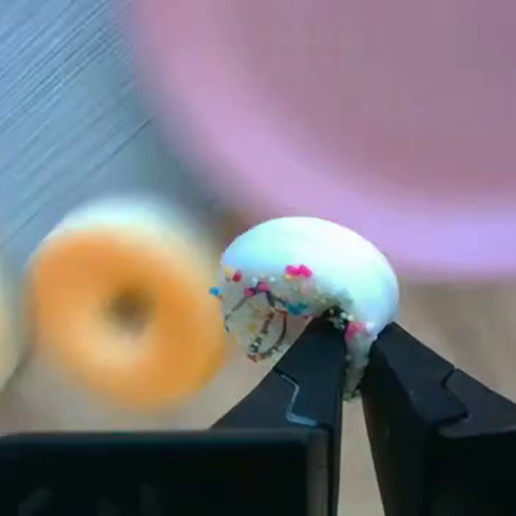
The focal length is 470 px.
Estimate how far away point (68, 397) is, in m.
0.21
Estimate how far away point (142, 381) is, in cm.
17.4
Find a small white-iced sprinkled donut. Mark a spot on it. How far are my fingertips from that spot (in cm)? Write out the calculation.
Where the fingertips would meet: pixel (360, 337), depth ≈ 10.9 cm
Small white-iced sprinkled donut: pixel (303, 267), depth ≈ 9.5 cm
Forward = object depth − fingertip depth = 9.5 − 10.9 = -1.4 cm
Right of the fingertips ≈ -1.3 cm
Down from the fingertips ≈ -1.7 cm
Straight-line distance = √(forward² + right² + down²) = √((-1.4)² + (-1.3)² + (-1.7)²) = 2.6 cm
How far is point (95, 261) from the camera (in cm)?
16.4
